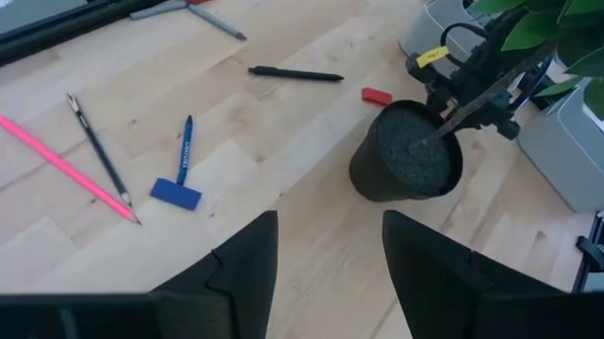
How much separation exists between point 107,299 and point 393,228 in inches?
3.01

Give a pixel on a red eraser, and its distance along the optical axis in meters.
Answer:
(377, 96), 0.511 meters

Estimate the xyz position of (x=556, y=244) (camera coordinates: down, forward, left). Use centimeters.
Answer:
(12.6, 54.2, -42.6)

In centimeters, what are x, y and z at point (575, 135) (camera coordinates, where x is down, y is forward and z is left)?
(-6.8, 64.1, -54.0)

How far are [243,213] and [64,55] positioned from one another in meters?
0.272

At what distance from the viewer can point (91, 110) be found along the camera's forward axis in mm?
359

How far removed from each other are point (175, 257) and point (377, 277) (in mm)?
239

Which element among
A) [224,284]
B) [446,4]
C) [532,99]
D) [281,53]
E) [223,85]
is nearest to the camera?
[224,284]

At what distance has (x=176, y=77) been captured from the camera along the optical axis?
40.9 cm

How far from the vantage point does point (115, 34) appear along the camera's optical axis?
1.314ft

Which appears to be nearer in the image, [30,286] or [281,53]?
[30,286]

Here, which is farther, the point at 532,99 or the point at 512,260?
the point at 532,99

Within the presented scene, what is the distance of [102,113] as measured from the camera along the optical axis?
0.362 m

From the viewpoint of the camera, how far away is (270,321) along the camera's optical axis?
1.137 feet

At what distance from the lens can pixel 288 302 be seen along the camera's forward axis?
359 mm

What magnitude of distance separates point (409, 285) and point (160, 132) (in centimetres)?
35.7

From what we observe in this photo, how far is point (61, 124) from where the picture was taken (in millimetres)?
343

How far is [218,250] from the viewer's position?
77mm

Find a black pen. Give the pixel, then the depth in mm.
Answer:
[295,75], 470 mm
